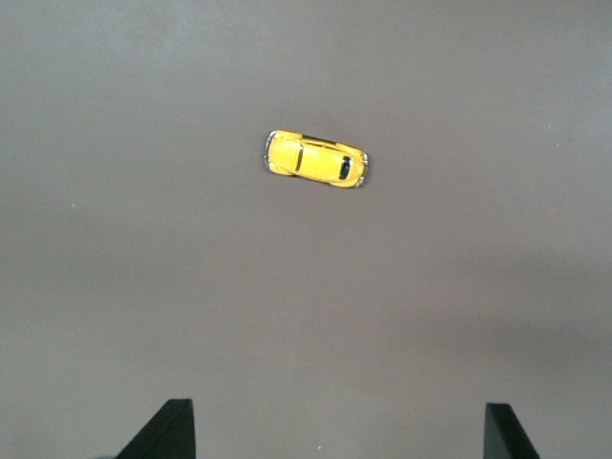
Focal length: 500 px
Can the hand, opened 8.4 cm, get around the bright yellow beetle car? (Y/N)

Y

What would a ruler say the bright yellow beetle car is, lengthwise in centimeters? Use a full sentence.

Lengthwise, the bright yellow beetle car comes in at around 11.1 cm.

